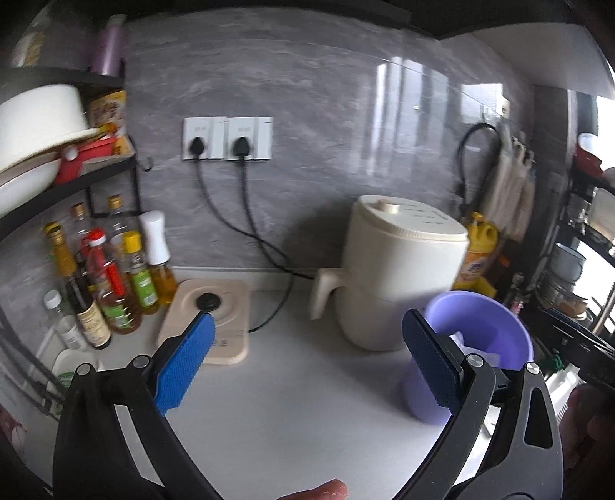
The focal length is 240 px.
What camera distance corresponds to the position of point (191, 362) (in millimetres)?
80

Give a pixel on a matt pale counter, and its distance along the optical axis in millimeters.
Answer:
(292, 404), 308 millimeters

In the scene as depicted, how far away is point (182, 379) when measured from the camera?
2.79 inches

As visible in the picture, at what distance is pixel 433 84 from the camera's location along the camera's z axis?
1.307 ft

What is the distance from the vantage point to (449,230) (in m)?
0.330

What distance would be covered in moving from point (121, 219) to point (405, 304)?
57.9 cm

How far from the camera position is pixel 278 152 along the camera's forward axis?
43.7 centimetres

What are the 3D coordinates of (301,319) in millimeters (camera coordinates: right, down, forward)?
(-11, 153, 486)

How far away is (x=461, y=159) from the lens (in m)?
0.489

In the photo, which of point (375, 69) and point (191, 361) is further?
point (375, 69)

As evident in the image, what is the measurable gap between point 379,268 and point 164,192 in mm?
445

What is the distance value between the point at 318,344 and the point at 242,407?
19.0cm

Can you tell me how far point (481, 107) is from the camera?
429 mm

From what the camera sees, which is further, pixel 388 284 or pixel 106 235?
pixel 106 235

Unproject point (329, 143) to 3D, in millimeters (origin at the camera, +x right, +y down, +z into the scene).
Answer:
(45, -208, 443)

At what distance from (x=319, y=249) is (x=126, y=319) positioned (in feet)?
1.498

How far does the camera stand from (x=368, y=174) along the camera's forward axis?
48.6 centimetres

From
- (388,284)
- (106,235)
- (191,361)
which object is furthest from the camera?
(106,235)
